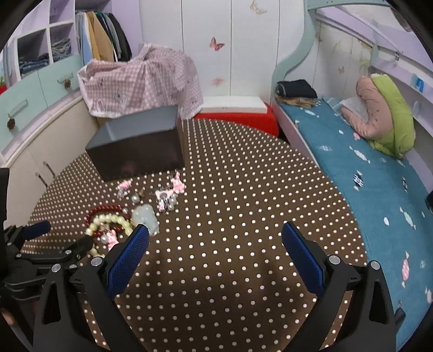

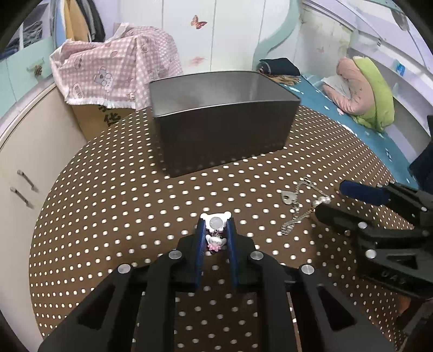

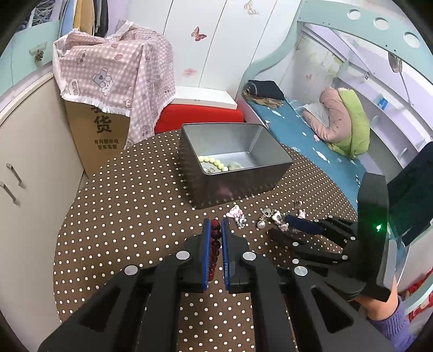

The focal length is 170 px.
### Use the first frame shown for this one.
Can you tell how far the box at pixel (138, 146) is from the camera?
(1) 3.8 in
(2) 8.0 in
2

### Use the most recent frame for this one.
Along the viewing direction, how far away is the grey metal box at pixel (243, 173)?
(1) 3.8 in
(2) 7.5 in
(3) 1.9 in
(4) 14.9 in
2

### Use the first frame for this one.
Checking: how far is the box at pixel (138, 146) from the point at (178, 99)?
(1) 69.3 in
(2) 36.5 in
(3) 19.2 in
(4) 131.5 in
2

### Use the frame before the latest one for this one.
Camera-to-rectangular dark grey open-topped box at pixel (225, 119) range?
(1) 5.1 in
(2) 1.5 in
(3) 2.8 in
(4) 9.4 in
1

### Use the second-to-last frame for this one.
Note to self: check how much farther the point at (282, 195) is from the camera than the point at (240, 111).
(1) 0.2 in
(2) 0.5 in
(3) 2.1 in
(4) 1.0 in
4

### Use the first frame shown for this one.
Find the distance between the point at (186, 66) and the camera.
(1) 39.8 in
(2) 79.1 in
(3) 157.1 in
1

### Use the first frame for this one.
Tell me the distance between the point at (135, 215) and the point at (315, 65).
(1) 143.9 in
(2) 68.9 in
2

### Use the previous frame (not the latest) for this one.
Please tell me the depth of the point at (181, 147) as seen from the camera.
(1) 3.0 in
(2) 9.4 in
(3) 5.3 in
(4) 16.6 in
3

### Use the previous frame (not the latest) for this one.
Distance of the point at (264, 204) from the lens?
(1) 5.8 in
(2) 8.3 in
1

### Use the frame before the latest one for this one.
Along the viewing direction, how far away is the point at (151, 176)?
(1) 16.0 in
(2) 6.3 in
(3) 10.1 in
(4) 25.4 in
2

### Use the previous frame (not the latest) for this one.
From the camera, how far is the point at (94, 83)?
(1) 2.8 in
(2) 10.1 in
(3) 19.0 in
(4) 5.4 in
3

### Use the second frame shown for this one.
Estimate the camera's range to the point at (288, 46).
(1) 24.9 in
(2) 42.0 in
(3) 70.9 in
2

